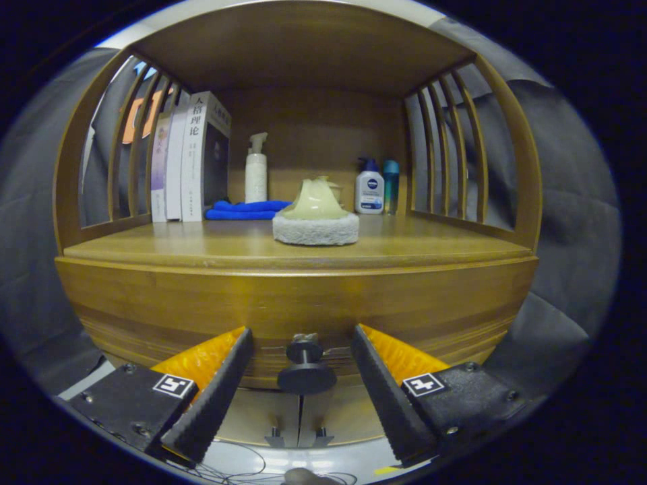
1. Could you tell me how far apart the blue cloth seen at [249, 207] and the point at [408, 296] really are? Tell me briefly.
About 27.2cm apart.
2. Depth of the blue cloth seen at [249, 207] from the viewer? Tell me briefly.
31.9cm from the camera.
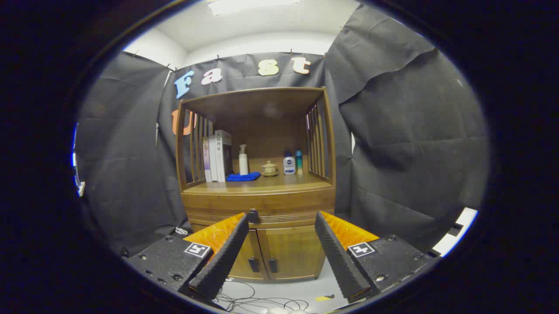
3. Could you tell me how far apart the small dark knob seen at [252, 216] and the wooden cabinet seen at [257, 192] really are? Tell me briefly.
About 8.8cm apart.
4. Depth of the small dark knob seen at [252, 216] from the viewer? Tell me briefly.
38.8cm from the camera.
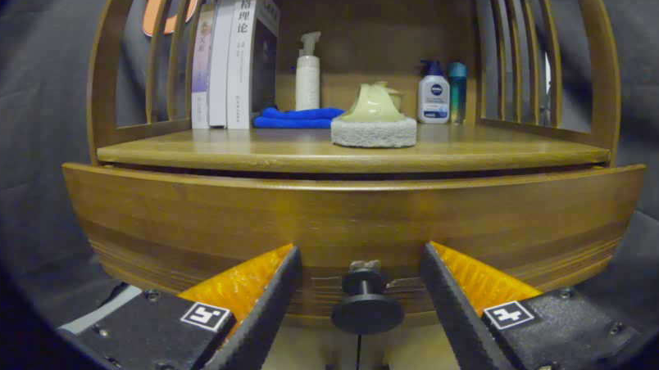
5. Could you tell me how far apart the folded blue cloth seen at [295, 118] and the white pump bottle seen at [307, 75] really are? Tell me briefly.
About 13.1cm apart.
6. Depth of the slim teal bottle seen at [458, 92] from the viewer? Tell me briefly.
43.7cm from the camera.
